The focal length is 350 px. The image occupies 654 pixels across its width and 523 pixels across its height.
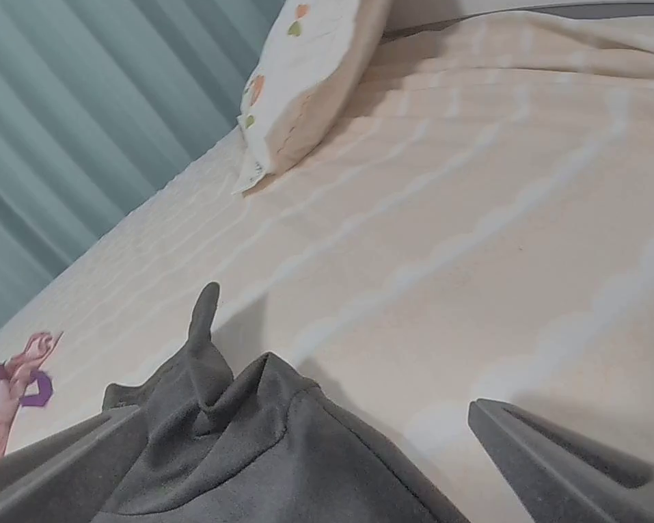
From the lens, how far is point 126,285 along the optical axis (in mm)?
455

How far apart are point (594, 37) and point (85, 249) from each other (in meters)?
1.76

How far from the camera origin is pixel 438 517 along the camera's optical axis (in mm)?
94

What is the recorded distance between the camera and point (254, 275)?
0.888 ft

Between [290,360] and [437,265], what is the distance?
0.298ft

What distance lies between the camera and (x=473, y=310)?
14.9 cm

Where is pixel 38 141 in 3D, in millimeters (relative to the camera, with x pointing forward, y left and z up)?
(1125, 1177, 475)

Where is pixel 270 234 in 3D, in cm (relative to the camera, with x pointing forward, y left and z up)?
(30.5, 4.9, 2.3)

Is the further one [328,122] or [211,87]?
[211,87]

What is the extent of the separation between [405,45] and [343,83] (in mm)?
186

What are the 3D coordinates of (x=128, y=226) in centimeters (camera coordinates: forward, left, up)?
(85.1, 52.4, 8.7)

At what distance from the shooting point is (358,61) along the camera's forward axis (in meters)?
0.38

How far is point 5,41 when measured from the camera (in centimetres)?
89.1

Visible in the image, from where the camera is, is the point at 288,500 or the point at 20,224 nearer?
the point at 288,500

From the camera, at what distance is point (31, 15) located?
88.0 centimetres

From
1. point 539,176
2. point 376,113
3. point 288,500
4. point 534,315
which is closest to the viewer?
point 288,500

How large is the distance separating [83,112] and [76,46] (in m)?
0.26

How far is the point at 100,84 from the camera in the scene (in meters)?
1.10

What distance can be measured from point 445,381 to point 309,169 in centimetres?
28.6

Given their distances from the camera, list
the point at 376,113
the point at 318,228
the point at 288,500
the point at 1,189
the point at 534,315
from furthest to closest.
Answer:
the point at 1,189
the point at 376,113
the point at 318,228
the point at 534,315
the point at 288,500

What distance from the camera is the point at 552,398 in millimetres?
106

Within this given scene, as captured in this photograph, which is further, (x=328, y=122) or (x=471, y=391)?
(x=328, y=122)

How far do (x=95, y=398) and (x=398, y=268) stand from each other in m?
0.29
